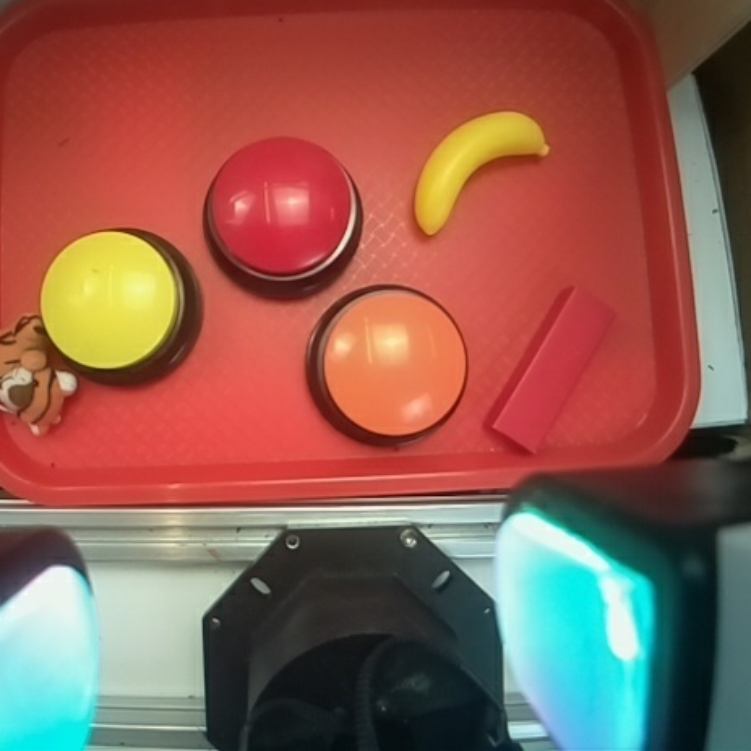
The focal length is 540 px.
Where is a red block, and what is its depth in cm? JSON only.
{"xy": [550, 369], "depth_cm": 29.3}
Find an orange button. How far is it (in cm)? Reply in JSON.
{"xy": [390, 359], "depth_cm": 27.5}
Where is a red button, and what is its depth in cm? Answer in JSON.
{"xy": [284, 211], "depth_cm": 27.8}
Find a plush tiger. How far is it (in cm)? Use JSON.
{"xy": [18, 375], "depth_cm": 28.8}
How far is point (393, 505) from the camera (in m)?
0.293
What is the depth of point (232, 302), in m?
0.304
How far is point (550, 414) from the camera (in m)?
0.292
